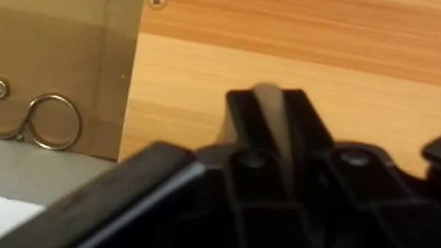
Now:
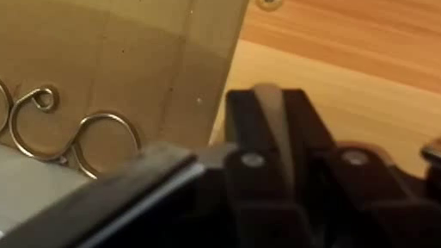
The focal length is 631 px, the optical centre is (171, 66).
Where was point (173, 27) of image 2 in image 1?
[95, 21]
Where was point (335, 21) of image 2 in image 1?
[205, 13]
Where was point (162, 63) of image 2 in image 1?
[90, 50]
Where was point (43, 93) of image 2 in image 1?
out of view
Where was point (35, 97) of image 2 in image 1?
out of view
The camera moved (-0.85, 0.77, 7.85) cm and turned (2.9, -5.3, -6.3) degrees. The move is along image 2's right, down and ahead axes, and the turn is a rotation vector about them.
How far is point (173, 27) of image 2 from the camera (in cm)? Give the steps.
Match in image 1: (95, 21)
Lens distortion: small
Corrected for the turn = (95, 21) rotated by (-2.9, 5.3, 6.3) degrees = (157, 48)
Disparity in y = 48 - 27 = 21 px
Pixels from centre = 48 - 66 = -18 px
Depth = (focal length * move down - pixels from centre * move ahead) / disparity = (631 * 0.77 - (-18) * 7.85) / 21 = (485.87 - (-141.3)) / 21 = 627.17 / 21 = 29.9 cm
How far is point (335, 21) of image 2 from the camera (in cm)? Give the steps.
Match in image 1: (205, 13)
Lens distortion: small
Corrected for the turn = (205, 13) rotated by (-2.9, 5.3, 6.3) degrees = (268, 52)
Disparity in x = 268 - 335 = -67 px
Pixels from centre = 268 - 171 = 97 px
Depth = (focal length * move right - pixels from centre * move ahead) / disparity = (631 * (-0.85) - 97 * 7.85) / (-67) = (-536.35 - 761.45) / (-67) = -1297.8 / (-67) = 19.4 cm
